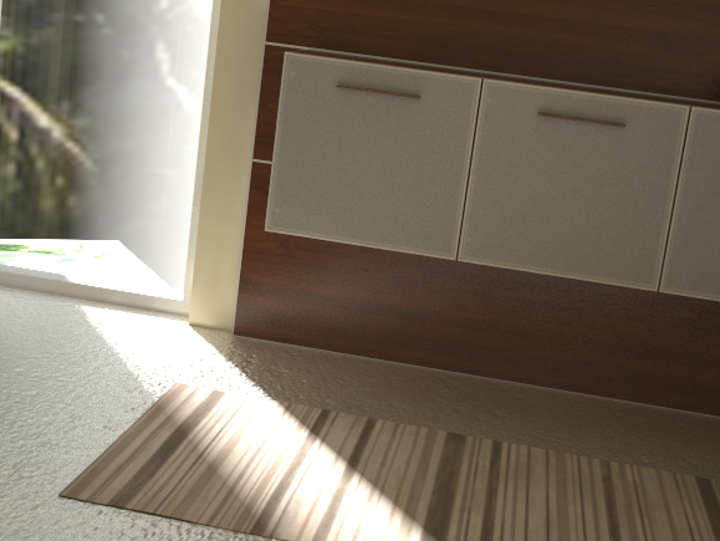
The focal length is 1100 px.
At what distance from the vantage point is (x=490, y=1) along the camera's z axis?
11.7 ft

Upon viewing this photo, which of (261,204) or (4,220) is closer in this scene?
(261,204)

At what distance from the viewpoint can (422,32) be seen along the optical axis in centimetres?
363

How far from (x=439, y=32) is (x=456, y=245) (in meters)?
0.74

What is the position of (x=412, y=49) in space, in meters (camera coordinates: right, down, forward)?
(0.17, -0.74, 3.64)

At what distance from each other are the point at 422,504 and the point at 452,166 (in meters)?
1.07

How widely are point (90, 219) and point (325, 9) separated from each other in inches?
47.6

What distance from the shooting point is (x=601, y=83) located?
3575mm

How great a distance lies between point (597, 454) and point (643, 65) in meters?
1.25

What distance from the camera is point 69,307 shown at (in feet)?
13.2

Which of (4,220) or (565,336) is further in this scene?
(4,220)

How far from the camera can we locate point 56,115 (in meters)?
4.04

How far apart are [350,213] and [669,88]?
1.12 m

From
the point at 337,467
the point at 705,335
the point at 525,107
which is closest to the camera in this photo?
the point at 337,467

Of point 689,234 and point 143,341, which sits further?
point 143,341

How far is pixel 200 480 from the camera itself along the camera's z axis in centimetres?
277

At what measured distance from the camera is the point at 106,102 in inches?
158

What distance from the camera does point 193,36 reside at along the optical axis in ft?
12.8

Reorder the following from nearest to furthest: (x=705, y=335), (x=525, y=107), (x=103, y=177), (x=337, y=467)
(x=337, y=467) → (x=525, y=107) → (x=705, y=335) → (x=103, y=177)

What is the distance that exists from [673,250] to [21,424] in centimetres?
193

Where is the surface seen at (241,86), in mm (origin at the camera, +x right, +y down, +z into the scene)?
(-410, -639, 3796)

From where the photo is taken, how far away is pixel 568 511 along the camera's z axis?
9.39 ft

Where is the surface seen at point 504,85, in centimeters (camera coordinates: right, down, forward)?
(43, -56, 329)
